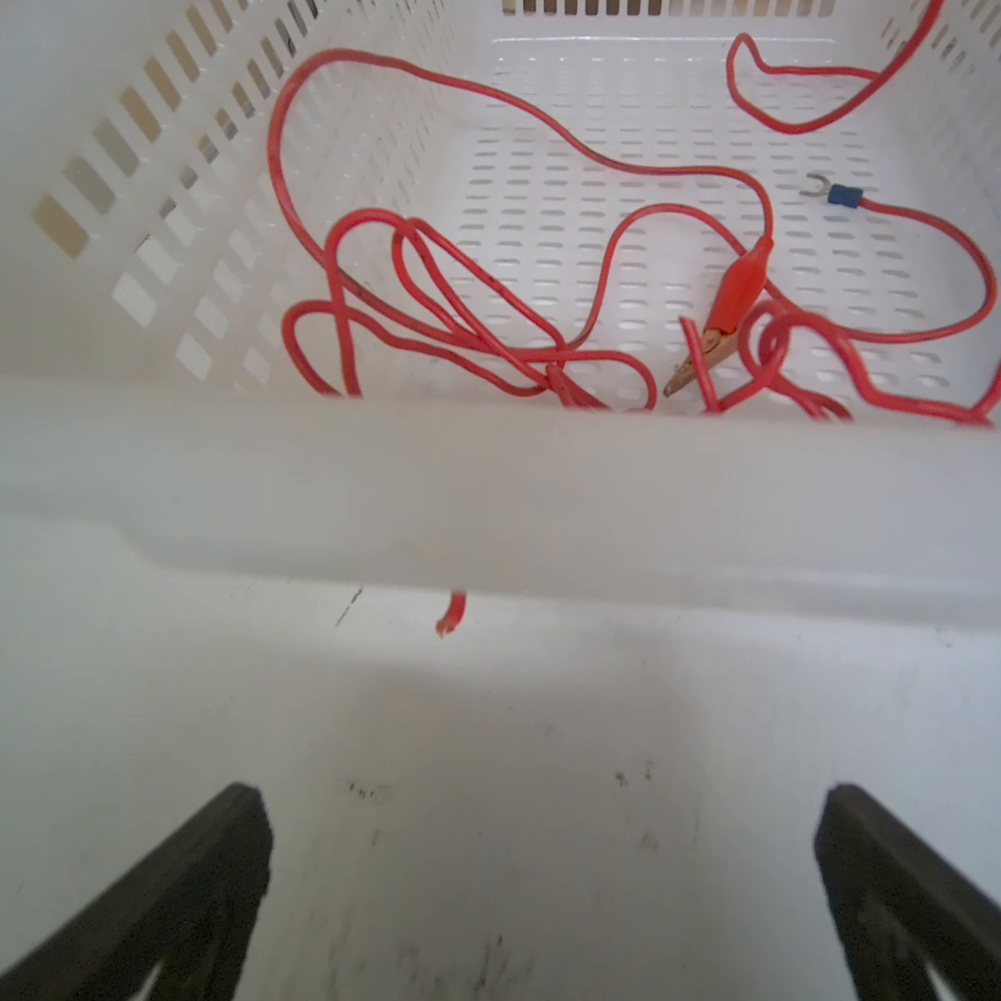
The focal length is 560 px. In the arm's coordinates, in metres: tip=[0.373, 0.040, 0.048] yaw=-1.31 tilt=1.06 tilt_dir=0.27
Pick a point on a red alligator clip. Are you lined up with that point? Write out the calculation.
Red alligator clip: at (743, 282)
Going straight down, the gripper lands at: (541, 842)
Error right in the image ≈ 0.070 m
Error up in the image ≈ 0.152 m
Image right, in the arm's axes = (cos(yaw), sin(yaw)) = (cos(-1.31), sin(-1.31)) = (0.258, -0.966)
Image up, in the arm's axes = (-sin(yaw), cos(yaw)) = (0.966, 0.258)
Move = error right · image right + error up · image up = 0.070 · (0.258, -0.966) + 0.152 · (0.966, 0.258) = (0.165, -0.028) m
New position = tip + move = (0.373, 0.040) + (0.165, -0.028) = (0.538, 0.012) m
Distance to move = √(0.165² + (-0.028)²) = 0.167 m
Lined up (within 0.02 m)? 0.167 ≥ 0.02, so no
